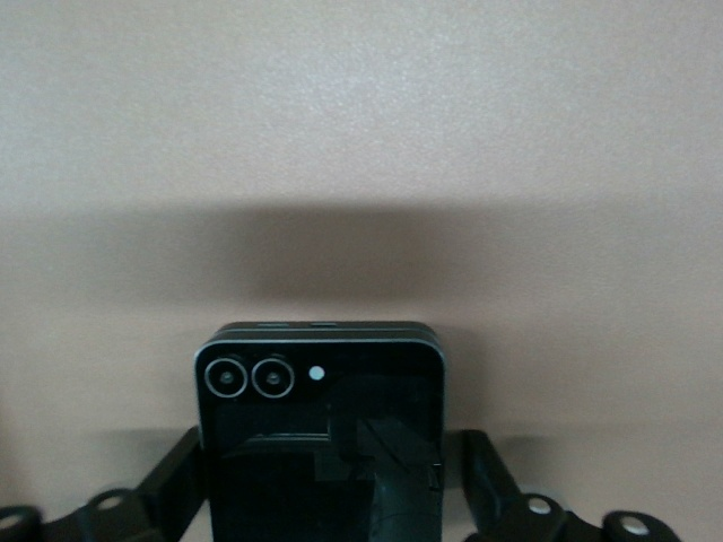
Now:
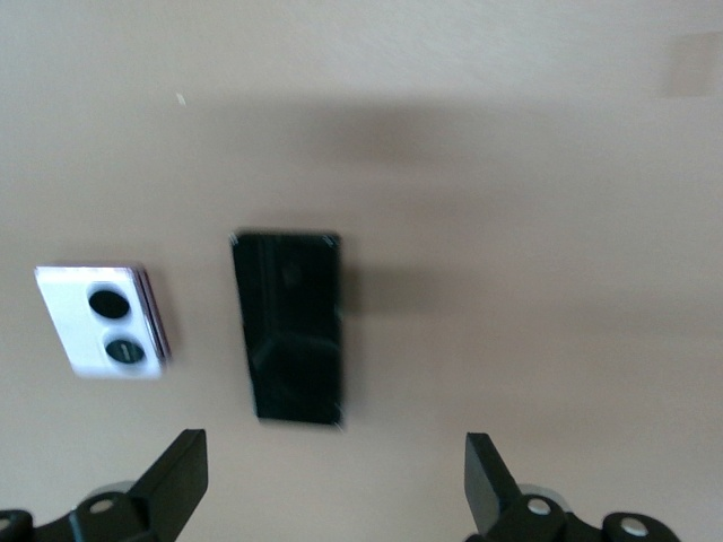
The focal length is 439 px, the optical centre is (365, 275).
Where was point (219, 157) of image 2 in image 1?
out of view
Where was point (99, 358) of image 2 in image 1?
out of view
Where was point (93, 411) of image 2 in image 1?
out of view
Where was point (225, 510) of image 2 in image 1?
out of view
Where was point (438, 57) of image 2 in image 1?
out of view
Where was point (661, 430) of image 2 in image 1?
out of view
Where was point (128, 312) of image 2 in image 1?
out of view
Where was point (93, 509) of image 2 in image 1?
on the gripper
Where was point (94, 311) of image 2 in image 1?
out of view
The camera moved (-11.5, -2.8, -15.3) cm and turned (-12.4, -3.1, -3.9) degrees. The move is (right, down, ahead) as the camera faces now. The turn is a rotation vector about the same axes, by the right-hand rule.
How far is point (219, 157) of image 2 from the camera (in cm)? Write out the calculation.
In image 1: out of view, so can't triangulate
Depth ≈ 26.6 cm
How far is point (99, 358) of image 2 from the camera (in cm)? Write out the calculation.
In image 1: out of view, so can't triangulate
Depth ≈ 33.2 cm
